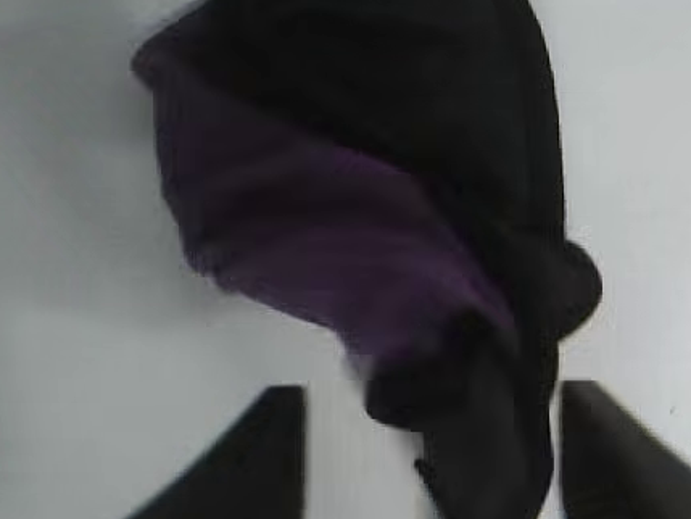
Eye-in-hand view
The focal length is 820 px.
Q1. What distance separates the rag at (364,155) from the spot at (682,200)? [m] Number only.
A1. 0.084

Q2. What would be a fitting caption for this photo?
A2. A crumpled black and purple cloth by a gripper's dark fingers, against a pale surface.

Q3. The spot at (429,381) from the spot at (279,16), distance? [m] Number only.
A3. 0.102

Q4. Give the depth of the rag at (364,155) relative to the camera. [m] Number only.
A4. 0.212

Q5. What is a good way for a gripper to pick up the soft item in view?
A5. Pinch a fold and lift gently

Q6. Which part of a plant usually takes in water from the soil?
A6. The roots

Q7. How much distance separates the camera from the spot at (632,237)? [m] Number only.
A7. 0.213

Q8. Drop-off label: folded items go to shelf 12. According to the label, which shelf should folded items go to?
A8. Folded items should go to shelf 12.

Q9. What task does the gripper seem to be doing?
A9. It seems to be picking up or moving a piece of cloth over a pale surface.

